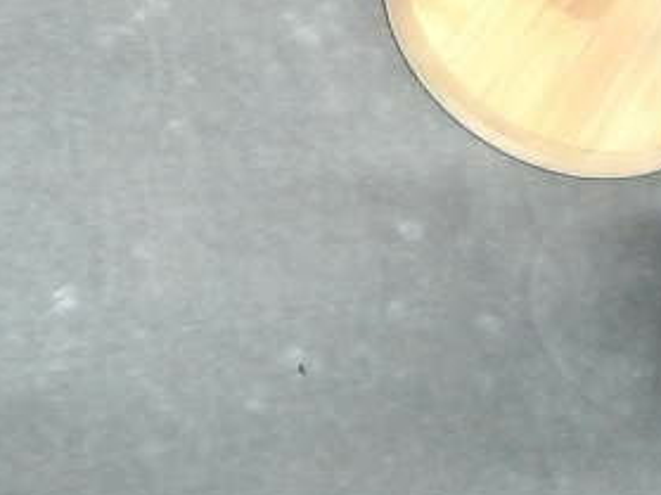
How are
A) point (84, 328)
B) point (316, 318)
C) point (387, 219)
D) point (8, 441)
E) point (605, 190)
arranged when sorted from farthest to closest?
point (605, 190), point (387, 219), point (316, 318), point (84, 328), point (8, 441)

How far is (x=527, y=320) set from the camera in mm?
384

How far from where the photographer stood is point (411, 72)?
0.422 m

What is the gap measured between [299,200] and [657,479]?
0.514ft

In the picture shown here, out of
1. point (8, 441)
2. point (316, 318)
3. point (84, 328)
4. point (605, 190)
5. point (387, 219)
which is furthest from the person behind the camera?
point (605, 190)

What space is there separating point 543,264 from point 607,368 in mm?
44

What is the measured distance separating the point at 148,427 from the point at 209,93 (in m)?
0.128

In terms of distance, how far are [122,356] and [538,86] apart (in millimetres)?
191

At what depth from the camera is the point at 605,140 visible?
1.359ft

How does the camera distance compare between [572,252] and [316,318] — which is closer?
[316,318]

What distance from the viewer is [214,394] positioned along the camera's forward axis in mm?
342

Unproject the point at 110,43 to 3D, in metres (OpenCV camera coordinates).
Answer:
(-0.080, -0.074, 0.392)

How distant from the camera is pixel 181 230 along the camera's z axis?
1.198ft

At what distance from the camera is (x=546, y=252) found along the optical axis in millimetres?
399

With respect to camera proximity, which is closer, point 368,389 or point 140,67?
point 368,389

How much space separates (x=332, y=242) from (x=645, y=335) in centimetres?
12.0

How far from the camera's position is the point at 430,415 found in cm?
35.8

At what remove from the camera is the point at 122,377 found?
337 mm

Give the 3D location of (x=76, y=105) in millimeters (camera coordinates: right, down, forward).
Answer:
(-89, -50, 377)

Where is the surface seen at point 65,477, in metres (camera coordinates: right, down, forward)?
(-0.080, 0.069, 0.318)

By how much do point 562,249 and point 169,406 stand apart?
0.159 m

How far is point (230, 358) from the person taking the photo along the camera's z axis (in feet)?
1.145

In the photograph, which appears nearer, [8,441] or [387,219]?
[8,441]
